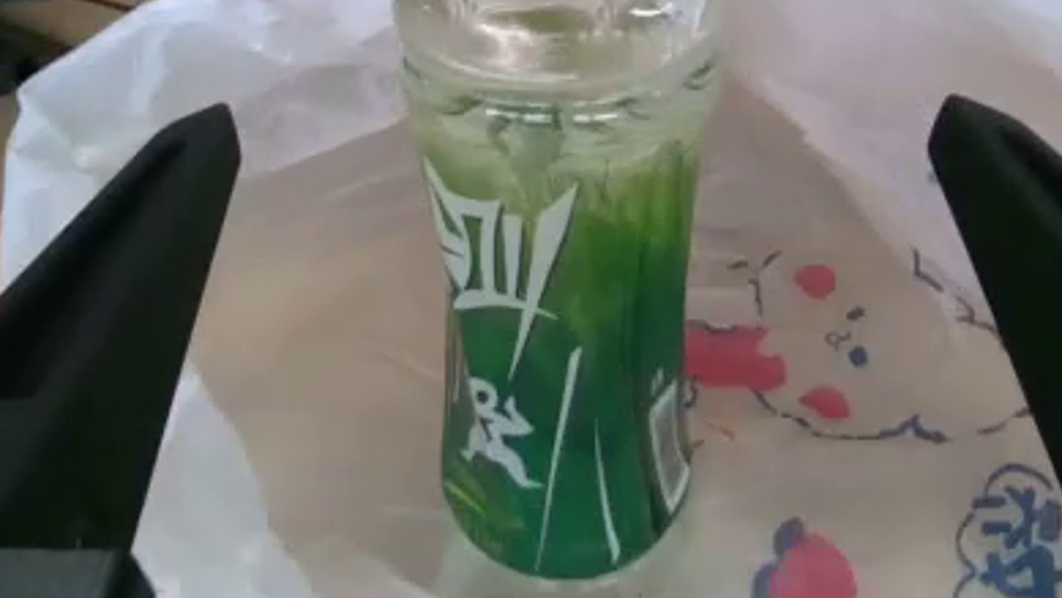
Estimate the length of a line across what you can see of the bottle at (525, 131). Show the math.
Real size ≈ 5.8 cm
Edges: (413, 131), (702, 131)
Size in pixels = 702 - 413 = 289 px
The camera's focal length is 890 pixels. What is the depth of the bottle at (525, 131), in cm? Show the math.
Distance from the camera = focal length × real size / size in pixels = 890 × 5.8 / 289 = 17.9 cm
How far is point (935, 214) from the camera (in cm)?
28.2
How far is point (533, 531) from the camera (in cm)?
23.1
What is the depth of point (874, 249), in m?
0.32
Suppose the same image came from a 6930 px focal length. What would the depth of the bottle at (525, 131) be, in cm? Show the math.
Distance from the camera = focal length × real size / size in pixels = 6930 × 5.8 / 289 = 139.1 cm
